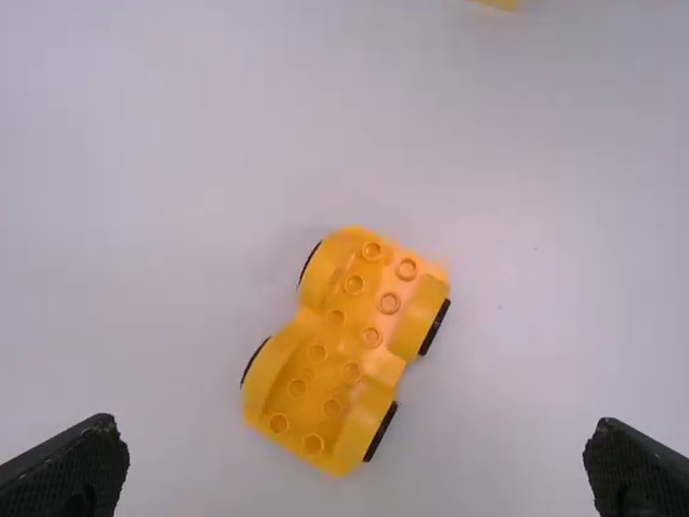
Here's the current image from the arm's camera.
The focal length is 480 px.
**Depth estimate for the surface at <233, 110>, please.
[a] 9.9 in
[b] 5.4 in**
a

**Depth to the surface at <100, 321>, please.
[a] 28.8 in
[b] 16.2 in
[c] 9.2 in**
c

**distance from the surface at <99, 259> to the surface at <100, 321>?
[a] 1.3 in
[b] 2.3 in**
a

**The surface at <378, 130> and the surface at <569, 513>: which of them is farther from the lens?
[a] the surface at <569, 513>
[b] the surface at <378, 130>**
b

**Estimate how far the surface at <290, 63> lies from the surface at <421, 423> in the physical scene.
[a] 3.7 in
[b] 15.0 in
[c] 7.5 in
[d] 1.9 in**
c

